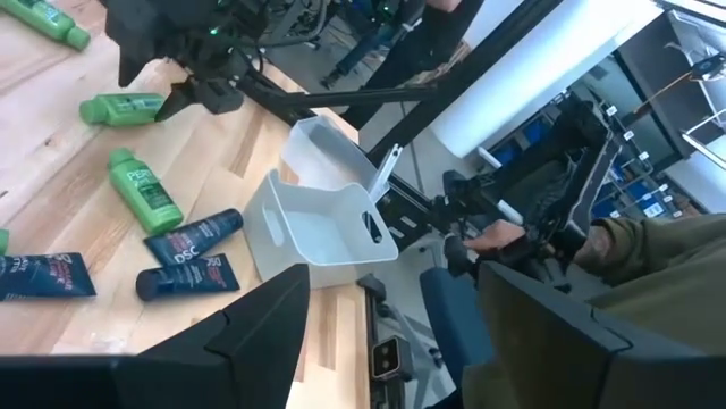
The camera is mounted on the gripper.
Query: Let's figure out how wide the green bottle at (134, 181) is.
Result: Width-wise, the green bottle at (134, 181) comes in at 3.6cm.
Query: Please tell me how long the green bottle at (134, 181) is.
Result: The estimate for the length of the green bottle at (134, 181) is 10.3cm.
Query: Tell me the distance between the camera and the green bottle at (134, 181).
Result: Relative to the camera, the green bottle at (134, 181) sits at a depth of 37.1cm.
